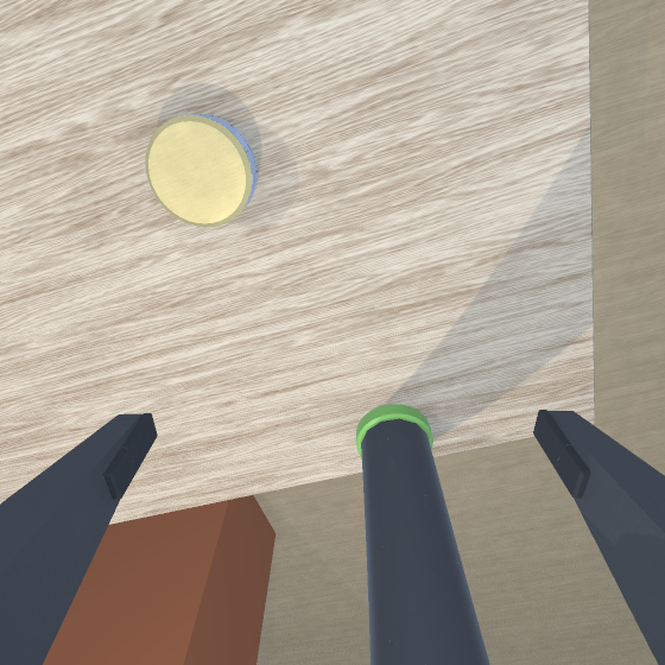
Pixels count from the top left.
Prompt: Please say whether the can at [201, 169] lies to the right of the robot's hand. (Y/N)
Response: N

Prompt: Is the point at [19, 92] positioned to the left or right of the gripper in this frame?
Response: Left

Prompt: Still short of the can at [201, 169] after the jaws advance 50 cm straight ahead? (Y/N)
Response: N

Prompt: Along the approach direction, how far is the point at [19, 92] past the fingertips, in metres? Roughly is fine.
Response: ~0.31 m

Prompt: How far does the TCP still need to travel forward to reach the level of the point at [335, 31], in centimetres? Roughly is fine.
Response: ~30 cm

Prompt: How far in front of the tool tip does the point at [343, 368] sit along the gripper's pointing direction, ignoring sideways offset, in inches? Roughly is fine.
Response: ~12 in

